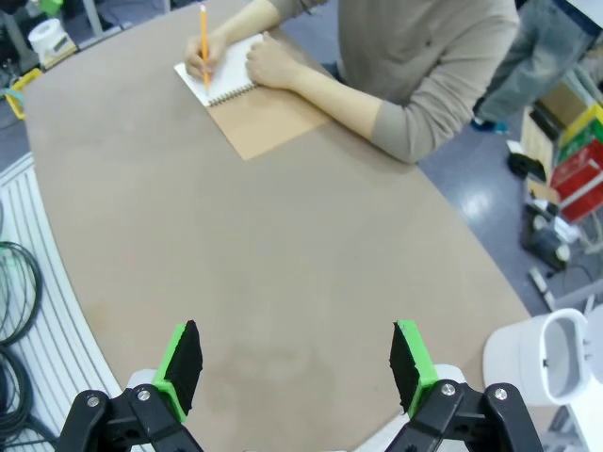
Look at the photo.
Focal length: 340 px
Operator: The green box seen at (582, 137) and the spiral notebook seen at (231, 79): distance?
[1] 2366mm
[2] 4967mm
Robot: 1
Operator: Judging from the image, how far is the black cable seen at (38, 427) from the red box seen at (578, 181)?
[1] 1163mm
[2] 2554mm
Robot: 2
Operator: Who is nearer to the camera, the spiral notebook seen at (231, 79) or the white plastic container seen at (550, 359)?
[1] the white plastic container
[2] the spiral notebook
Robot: 1
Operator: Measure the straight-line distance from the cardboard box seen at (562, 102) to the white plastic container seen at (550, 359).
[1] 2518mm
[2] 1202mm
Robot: 1
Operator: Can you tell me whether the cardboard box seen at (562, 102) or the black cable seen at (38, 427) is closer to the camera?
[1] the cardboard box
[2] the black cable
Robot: 2
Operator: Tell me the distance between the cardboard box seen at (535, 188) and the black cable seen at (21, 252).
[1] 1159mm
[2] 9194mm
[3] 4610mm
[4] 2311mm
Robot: 4
